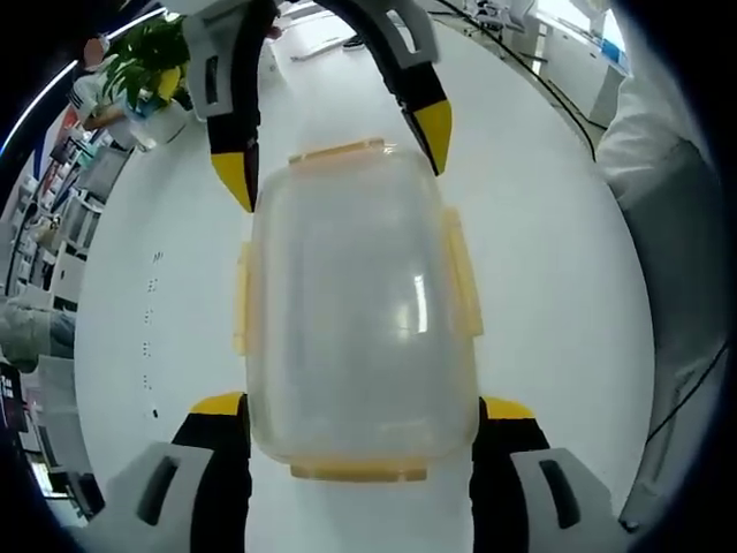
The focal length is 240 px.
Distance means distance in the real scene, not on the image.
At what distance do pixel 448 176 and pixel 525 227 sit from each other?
8.3 cm

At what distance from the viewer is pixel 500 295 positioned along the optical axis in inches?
6.37

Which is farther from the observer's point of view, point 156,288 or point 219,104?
point 156,288

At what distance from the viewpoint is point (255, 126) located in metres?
0.10

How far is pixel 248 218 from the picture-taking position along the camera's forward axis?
226 mm

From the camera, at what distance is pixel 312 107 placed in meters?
0.27

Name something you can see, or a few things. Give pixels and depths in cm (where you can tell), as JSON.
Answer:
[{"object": "potted plant", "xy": [151, 62]}, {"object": "clear plastic food container", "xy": [359, 305]}, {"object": "white counter", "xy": [553, 289], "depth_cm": 15.3}, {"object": "yellow latches", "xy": [460, 271]}]

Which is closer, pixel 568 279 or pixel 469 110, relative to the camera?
pixel 568 279

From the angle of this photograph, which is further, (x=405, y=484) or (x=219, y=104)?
(x=405, y=484)

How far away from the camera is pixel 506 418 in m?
0.07

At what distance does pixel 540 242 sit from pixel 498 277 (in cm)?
5.7

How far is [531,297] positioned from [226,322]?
26.1 centimetres

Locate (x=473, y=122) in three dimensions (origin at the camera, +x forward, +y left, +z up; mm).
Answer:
(215, -125, 187)

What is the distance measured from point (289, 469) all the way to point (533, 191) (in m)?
0.33

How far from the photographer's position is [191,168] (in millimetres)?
295

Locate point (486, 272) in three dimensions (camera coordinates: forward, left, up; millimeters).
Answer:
(169, -92, 9)

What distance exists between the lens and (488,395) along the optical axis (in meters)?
0.14

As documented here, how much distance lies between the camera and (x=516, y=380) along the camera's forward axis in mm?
142
